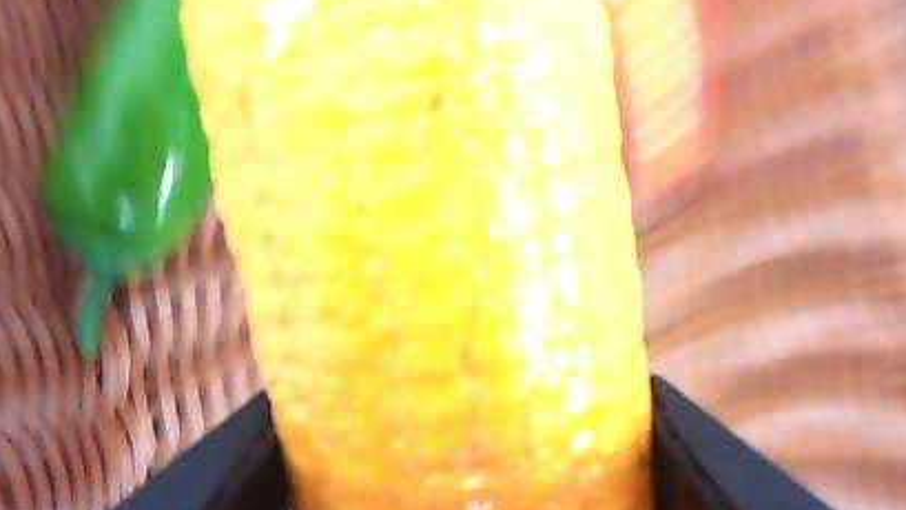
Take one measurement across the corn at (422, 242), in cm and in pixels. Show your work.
Physical size ≈ 4.0 cm
Opposite edges: (237, 265), (631, 217)
Size in the image = √((631 - 237)² + (265 - 217)²) = 397 px
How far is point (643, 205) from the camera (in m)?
0.237
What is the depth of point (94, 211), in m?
0.196
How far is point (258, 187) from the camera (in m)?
0.094
